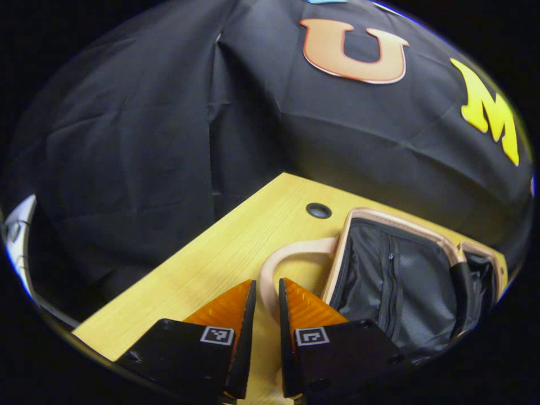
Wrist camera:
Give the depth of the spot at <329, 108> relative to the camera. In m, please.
0.333
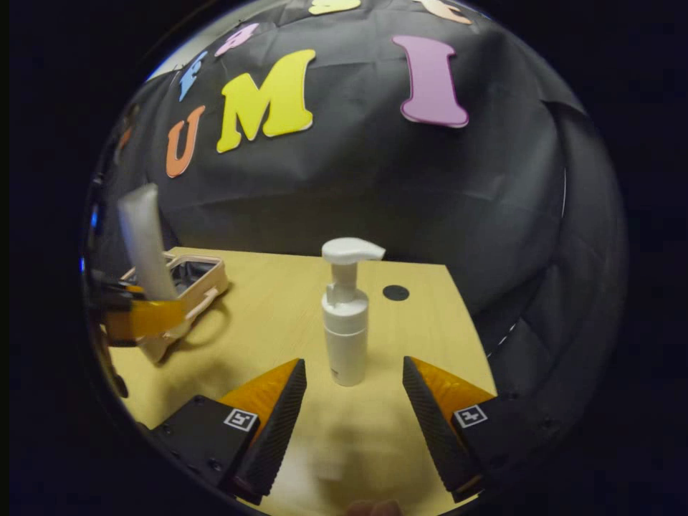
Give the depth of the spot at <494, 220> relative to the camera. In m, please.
0.541
